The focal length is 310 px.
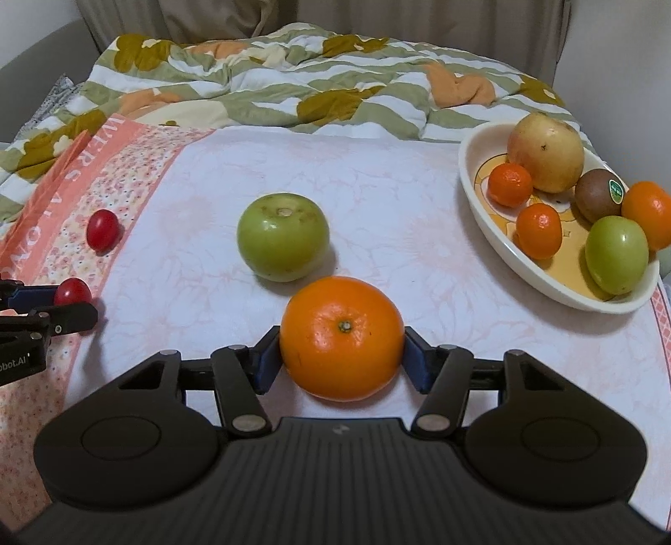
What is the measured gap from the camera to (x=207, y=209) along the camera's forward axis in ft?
0.73

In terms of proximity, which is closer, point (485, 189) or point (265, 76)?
point (485, 189)

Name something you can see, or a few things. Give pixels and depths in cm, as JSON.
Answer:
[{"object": "oval white bowl", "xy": [474, 197], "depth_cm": 17.8}, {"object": "green apple", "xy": [283, 241], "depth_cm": 15.7}]

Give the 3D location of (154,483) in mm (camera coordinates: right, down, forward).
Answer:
(-30, 36, 37)

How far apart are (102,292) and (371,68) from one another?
2.736 feet

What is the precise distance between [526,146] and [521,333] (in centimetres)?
14.5

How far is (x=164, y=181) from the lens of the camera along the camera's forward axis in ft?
0.81

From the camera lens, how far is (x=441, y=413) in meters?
0.06

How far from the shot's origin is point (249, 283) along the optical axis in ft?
0.62

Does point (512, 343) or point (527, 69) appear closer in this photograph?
point (512, 343)

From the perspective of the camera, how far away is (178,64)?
695 millimetres

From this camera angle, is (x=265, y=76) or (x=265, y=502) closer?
(x=265, y=502)

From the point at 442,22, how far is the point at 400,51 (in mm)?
384

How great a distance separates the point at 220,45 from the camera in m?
0.77

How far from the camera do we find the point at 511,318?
0.17m

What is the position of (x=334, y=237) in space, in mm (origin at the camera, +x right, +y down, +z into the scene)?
(-1, -23, 206)

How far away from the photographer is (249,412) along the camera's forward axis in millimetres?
62

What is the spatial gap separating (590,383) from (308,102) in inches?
26.71
